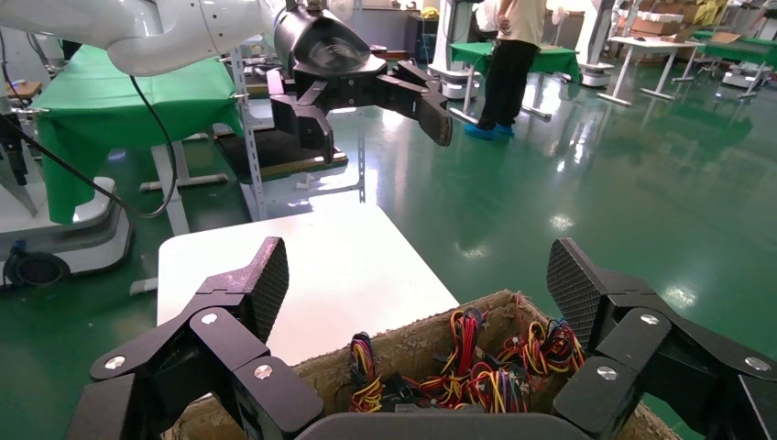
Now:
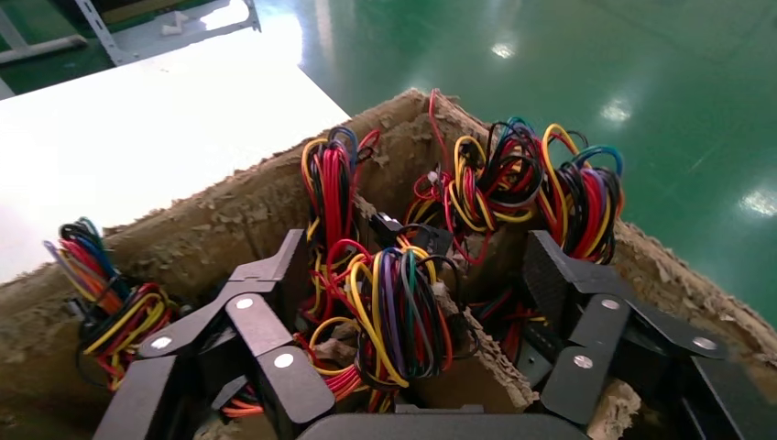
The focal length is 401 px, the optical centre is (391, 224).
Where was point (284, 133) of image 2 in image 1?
[393, 284]
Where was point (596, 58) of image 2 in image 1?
[647, 247]
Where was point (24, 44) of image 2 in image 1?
[187, 176]
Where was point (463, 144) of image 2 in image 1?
[533, 325]
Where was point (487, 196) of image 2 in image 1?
[545, 355]
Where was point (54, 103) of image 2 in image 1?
[238, 237]
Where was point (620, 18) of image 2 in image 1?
[670, 215]
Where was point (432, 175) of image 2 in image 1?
[514, 339]
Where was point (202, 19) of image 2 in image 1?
[323, 179]
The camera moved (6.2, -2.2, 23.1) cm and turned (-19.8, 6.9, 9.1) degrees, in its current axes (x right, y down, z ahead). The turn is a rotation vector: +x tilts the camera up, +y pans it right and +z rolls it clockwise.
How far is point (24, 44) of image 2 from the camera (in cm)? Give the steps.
Match in image 1: (187, 176)
Lens distortion: small
Corrected for the turn = (187, 176) rotated by (19.8, -6.9, -9.1) degrees = (79, 59)
Shift in x = 79 - 24 = 55 px
Pixels from centre = 79 - 391 = -312 px
Depth = (focal length × move right - pixels from centre × move ahead) / shift = (401 × 6.2 - (-312) × 23.1) / 55 = (2486.2 - (-7207.2)) / 55 = 9693.4 / 55 = 176.2 cm
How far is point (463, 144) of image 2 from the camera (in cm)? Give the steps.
Match in image 1: (533, 325)
Lens distortion: small
Corrected for the turn = (533, 325) rotated by (19.8, -6.9, -9.1) degrees = (481, 165)
Shift in y = 165 - 144 = 21 px
Pixels from centre = 165 - 224 = -59 px
Depth = (focal length × move down - pixels from centre × move ahead) / shift = (401 × (-2.2) - (-59) × 23.1) / 21 = (-882.2 - (-1362.9)) / 21 = 480.7 / 21 = 22.9 cm
